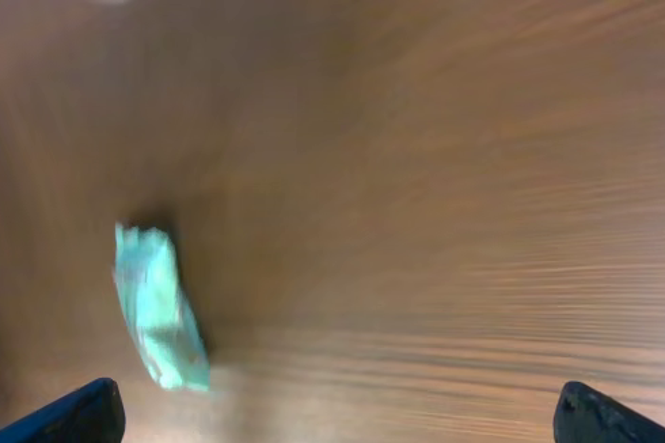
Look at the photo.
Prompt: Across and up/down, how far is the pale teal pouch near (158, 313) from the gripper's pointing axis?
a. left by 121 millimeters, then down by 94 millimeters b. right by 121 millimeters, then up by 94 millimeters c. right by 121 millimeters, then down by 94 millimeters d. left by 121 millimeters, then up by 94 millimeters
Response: a. left by 121 millimeters, then down by 94 millimeters

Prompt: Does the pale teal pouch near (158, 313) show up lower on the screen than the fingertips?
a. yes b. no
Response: b. no

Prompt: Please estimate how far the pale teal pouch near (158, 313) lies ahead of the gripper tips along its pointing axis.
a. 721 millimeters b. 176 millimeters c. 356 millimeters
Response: b. 176 millimeters

